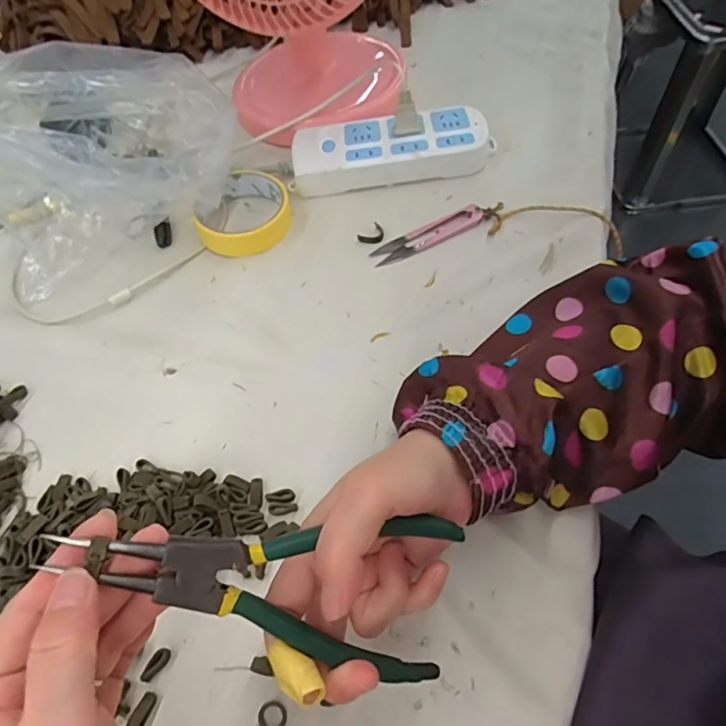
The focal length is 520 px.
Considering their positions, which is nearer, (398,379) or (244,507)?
(244,507)

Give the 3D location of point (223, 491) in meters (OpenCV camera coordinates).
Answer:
(-0.089, 0.082, 0.333)

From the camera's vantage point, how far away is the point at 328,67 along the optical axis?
57.4cm

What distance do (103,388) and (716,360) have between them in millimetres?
412

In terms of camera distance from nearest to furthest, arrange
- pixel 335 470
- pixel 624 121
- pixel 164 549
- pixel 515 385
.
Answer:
1. pixel 164 549
2. pixel 515 385
3. pixel 335 470
4. pixel 624 121

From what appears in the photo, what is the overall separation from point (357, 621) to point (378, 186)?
37.8cm

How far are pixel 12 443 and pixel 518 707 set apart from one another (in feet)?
1.220

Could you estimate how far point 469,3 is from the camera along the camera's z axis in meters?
0.668

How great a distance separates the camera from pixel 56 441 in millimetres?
379

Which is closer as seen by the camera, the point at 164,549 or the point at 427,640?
the point at 164,549

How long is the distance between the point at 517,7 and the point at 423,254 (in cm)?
44.8

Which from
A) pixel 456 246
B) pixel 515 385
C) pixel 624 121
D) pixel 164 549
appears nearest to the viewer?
pixel 164 549

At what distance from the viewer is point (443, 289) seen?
0.415 m

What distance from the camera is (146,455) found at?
0.363 m

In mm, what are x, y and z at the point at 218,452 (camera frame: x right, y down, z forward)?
(-100, 62, 361)

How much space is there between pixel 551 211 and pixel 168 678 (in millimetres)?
433

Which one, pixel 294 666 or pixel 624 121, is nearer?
pixel 294 666

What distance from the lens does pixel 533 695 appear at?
263 millimetres

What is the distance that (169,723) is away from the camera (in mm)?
277

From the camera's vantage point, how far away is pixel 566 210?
442 mm

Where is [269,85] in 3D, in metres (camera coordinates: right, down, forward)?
(-0.108, -0.320, 0.600)

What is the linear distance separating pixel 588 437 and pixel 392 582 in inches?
5.17

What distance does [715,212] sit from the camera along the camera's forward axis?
4.886 feet
